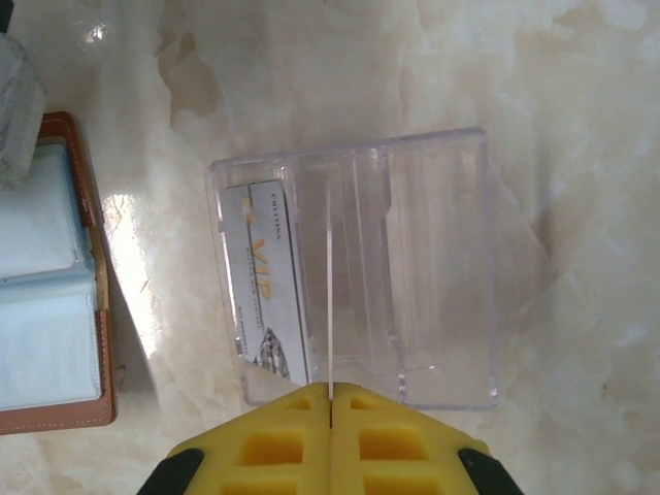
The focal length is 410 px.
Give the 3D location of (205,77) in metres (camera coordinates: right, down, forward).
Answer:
(-0.060, -0.085, 0.196)

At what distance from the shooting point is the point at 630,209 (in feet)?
0.648

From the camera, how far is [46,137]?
0.198m

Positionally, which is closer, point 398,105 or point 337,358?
point 398,105

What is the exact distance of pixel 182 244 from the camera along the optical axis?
0.209 m

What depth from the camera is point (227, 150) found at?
201 mm

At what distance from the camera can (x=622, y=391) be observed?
0.696ft

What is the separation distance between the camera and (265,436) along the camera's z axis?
71 mm

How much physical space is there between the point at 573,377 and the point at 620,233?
0.078 m

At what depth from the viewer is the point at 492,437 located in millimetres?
219

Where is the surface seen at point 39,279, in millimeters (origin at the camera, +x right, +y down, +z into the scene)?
(-148, 14, 205)

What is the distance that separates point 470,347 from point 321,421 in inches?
6.27

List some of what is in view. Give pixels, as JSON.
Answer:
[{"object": "silver VIP card", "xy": [270, 289]}, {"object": "clear acrylic stand", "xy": [433, 258]}, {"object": "credit card", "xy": [330, 289]}]

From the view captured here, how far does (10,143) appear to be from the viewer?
0.118 meters

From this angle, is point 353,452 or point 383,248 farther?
point 383,248

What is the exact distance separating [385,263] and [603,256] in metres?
0.109

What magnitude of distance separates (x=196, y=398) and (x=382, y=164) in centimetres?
16.0
